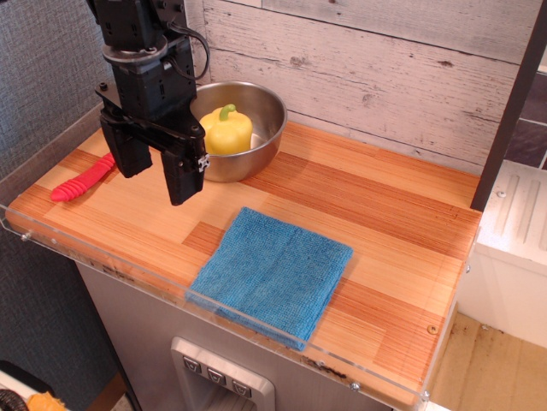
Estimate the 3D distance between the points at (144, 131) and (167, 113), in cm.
2.7
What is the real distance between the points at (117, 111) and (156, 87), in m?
0.055
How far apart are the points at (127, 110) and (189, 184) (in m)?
0.066
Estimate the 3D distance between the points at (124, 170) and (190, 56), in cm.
10.7
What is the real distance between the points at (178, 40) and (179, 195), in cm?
10.3
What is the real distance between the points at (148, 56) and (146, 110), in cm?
3.7
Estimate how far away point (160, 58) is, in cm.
31.9
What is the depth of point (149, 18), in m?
0.307
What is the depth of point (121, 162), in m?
0.392
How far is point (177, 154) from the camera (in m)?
0.339
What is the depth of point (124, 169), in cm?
39.7
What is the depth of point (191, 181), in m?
0.374
